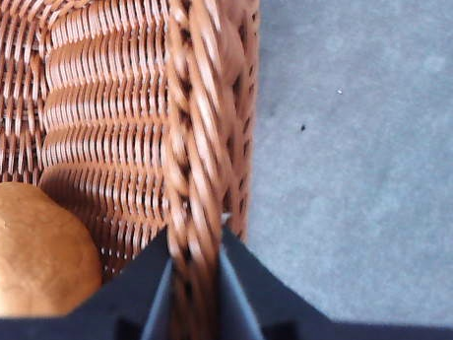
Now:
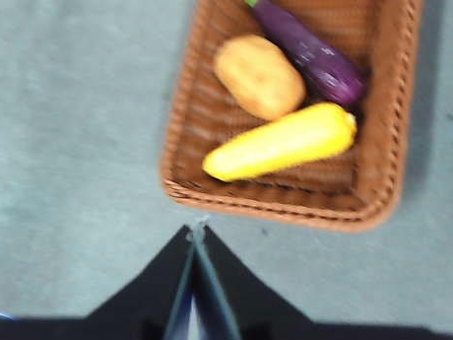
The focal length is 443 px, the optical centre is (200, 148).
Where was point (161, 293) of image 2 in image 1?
on the gripper
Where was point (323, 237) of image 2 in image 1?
out of view
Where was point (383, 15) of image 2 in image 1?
out of view
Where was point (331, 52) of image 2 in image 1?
out of view
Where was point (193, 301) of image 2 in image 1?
on the gripper
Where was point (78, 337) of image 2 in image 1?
on the gripper
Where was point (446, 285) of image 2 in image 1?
out of view
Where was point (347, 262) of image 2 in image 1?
out of view
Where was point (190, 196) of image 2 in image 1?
out of view
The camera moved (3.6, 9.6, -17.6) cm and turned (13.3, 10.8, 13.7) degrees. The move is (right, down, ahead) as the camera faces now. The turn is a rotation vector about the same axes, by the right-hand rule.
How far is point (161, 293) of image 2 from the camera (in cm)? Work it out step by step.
In image 1: it moves with the camera, so can't triangulate
Depth by eye ≈ 8.9 cm
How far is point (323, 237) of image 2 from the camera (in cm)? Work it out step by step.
In image 1: out of view, so can't triangulate
Depth by eye ≈ 38.6 cm
